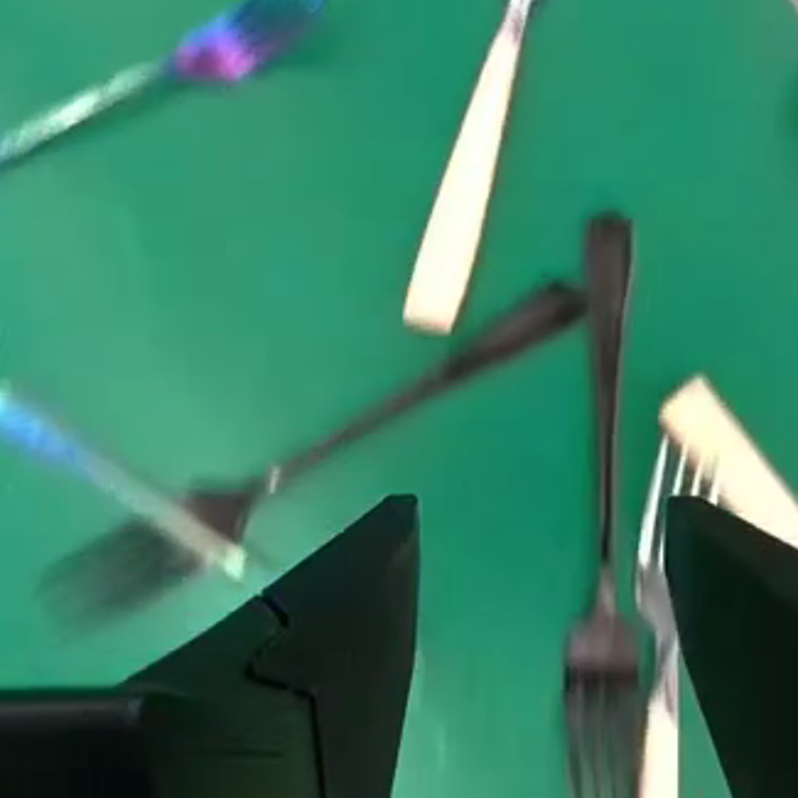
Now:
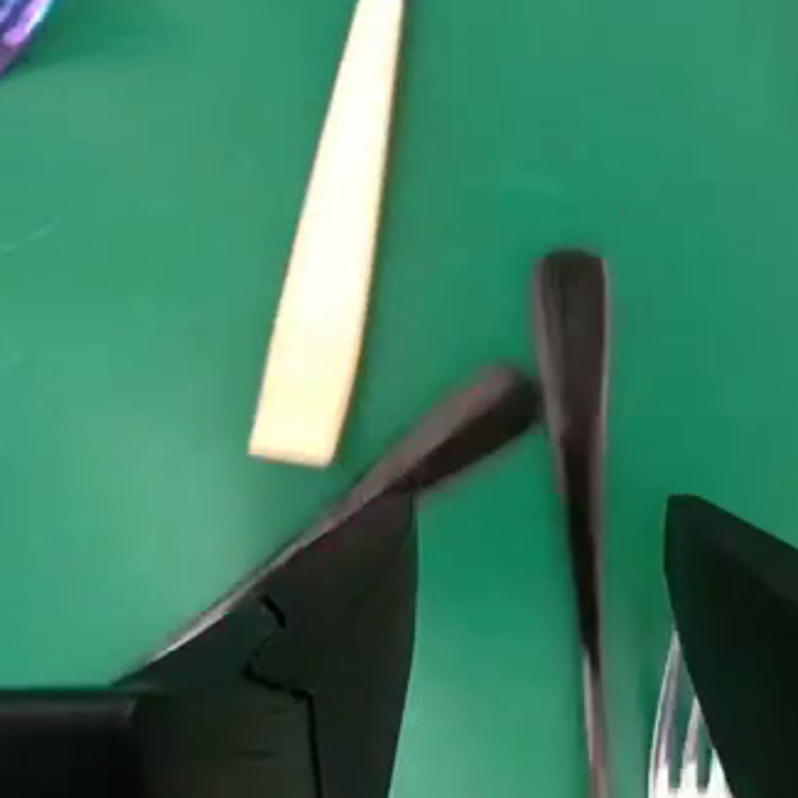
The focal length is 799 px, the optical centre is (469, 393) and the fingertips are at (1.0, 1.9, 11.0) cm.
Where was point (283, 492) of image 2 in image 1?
[417, 351]
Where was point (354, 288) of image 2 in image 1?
[476, 222]
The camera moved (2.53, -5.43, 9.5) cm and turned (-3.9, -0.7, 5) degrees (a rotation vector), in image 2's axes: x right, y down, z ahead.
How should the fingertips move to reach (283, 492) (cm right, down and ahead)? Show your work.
Same point in image 1: (417, 351)
Lens distortion: small
Without the rotation = (417, 351) rotated by (3.9, 0.7, -5) degrees = (421, 301)
Parallax in y = 301 - 492 = -191 px
Pixels from centre = 301 - 393 = -92 px
Depth = (focal length * move down - pixels from centre * move ahead) / parallax = (799 * (-5.43) - (-92) * 9.5) / (-191) = (-4338.57 - (-874)) / (-191) = -3464.57 / (-191) = 18.1 cm
Right of the camera = (x - centre x) * depth / focal length = (283 - 469) * 18.1 / 799 = -4.2 cm
Down from the camera = (y - centre y) * depth / focal length = (492 - 393) * 18.1 / 799 = 2.2 cm
From the fingertips = (right, down, depth) - fingertips = (-4.2, 2.2, 18.1) - (1.0, 1.9, 11.0) = (-5.2, 0.3, 7.1) cm
Between the fingers? no
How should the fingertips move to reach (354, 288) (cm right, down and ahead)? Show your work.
Same point in image 1: (476, 222)
Lens distortion: small
Without the rotation = (476, 222) rotated by (3.9, 0.7, -5) degrees = (468, 164)
Parallax in y = 164 - 288 = -124 px
Pixels from centre = 164 - 393 = -229 px
Depth = (focal length * move down - pixels from centre * move ahead) / parallax = (799 * (-5.43) - (-229) * 9.5) / (-124) = (-4338.57 - (-2175.5)) / (-124) = -2163.07 / (-124) = 17.4 cm
Right of the camera = (x - centre x) * depth / focal length = (354 - 469) * 17.4 / 799 = -2.5 cm
Down from the camera = (y - centre y) * depth / focal length = (288 - 393) * 17.4 / 799 = -2.3 cm
From the fingertips = (right, down, depth) - fingertips = (-2.5, -2.3, 17.4) - (1.0, 1.9, 11.0) = (-3.5, -4.2, 6.4) cm
Between the fingers? no
